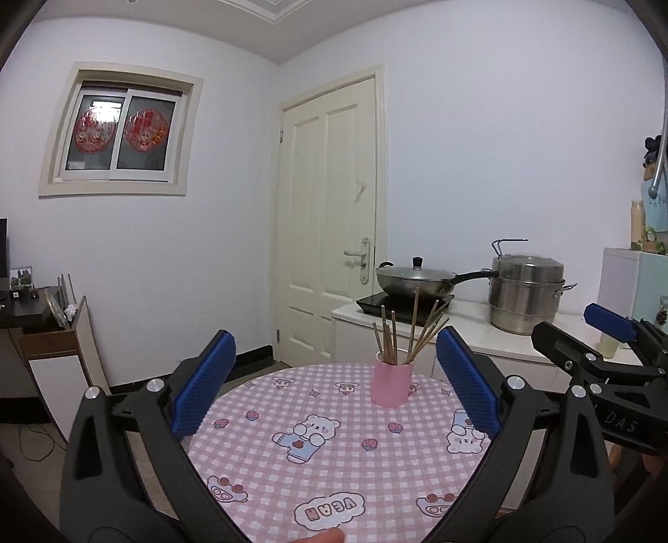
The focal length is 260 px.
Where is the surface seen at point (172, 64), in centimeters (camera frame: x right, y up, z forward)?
(-112.5, 132.4, 111.8)

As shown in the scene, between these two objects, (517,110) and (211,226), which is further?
(211,226)

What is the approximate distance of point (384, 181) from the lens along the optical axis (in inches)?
50.81

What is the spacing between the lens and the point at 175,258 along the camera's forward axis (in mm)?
1398

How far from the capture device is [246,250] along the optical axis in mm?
1809

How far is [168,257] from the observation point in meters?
1.364

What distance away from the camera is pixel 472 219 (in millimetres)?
1022

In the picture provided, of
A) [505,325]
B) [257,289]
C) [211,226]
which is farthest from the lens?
[257,289]

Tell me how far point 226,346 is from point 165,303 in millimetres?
1633

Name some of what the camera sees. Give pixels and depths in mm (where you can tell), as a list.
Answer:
- low cabinet (54, 355)
- pink cup (391, 382): 460 mm
- cream door (330, 217): 1550 mm
- pink checked cloth (334, 460): 321 mm

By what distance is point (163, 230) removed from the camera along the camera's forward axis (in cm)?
132.4

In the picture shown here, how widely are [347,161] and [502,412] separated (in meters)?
1.510

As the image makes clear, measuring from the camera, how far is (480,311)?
2.994 ft

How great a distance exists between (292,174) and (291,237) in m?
0.451

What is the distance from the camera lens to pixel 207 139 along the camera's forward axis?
4.818ft

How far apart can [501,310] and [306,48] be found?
7.317 ft

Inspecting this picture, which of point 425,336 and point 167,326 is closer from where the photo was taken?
point 425,336

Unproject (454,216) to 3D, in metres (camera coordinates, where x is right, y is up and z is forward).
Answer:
(0.534, 0.186, 1.078)
